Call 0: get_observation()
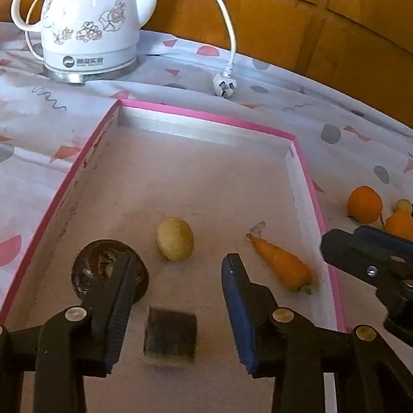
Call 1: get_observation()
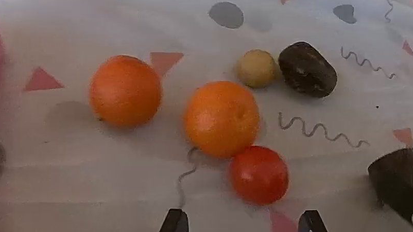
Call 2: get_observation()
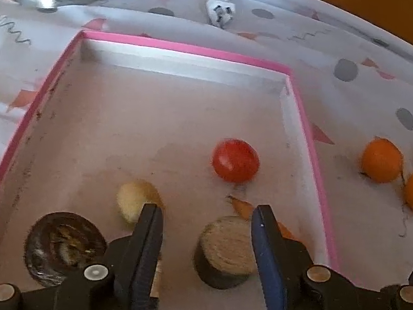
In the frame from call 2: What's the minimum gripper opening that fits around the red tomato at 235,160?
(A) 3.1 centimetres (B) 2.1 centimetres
(A)

